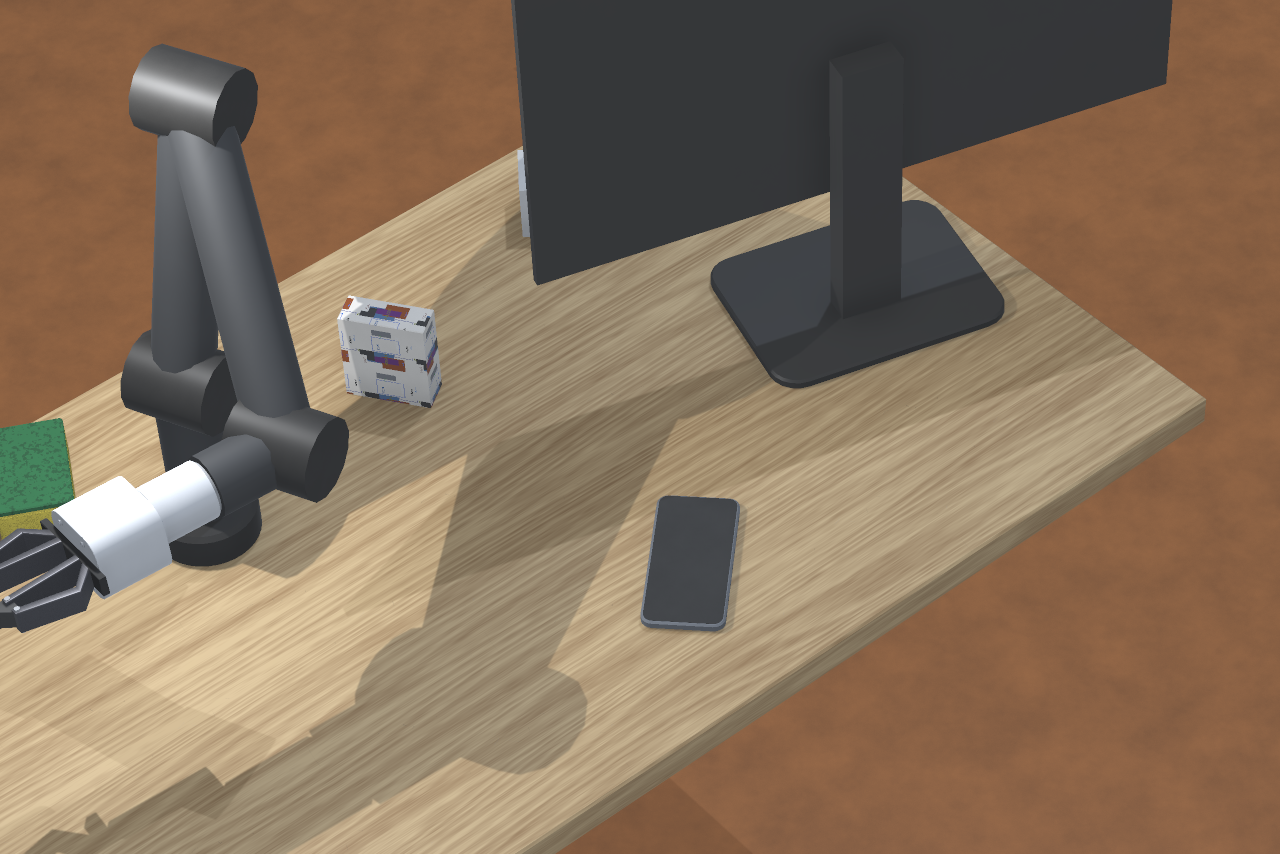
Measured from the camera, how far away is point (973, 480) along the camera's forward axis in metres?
3.167

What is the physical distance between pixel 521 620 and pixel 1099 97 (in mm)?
685

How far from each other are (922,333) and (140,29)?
192.0 centimetres

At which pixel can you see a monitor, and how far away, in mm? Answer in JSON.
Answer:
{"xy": [796, 126], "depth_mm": 3155}

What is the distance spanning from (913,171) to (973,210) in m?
0.101

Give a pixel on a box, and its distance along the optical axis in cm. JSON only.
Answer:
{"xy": [389, 351], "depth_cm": 321.5}

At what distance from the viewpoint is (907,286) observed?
3319 mm

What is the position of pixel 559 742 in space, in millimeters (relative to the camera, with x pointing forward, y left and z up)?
(2986, 63, -246)

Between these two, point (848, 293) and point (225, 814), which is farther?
point (848, 293)

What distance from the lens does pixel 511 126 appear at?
4764 mm

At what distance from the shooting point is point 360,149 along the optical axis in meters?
4.745

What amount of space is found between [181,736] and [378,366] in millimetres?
395

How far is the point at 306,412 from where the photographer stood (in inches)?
113.86

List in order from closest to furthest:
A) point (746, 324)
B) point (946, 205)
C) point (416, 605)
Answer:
point (416, 605), point (746, 324), point (946, 205)

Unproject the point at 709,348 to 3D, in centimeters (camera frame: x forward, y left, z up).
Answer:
(328.9, -6.0, 6.7)

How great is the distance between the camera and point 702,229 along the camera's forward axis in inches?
125.60

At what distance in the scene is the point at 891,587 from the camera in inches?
121.53

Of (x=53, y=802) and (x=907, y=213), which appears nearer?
(x=53, y=802)

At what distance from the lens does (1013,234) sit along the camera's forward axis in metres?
4.589
